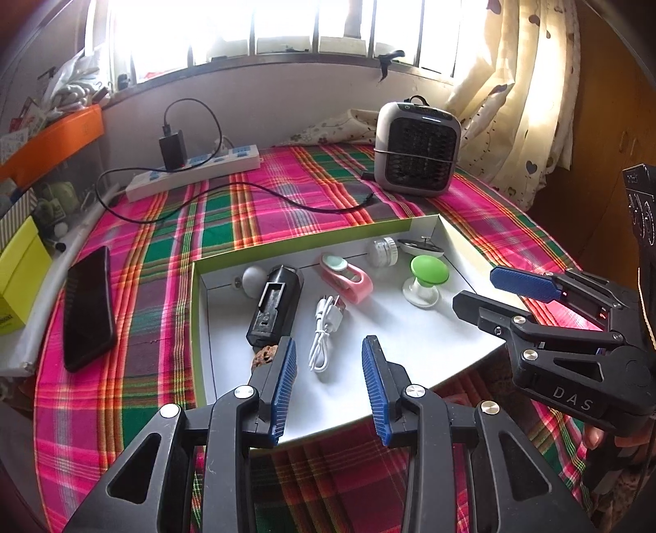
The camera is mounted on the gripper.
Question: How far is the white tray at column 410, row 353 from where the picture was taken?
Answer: Roughly 171 mm.

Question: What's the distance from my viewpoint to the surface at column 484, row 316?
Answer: Roughly 116 mm.

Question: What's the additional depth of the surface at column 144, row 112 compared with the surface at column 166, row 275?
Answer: Roughly 131 mm.

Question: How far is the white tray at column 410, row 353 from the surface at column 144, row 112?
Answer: Roughly 638 mm.

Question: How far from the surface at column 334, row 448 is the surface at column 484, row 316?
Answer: Roughly 114 mm.

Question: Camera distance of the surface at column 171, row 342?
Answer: Roughly 167 mm.

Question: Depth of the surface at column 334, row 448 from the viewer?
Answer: Roughly 126 mm.

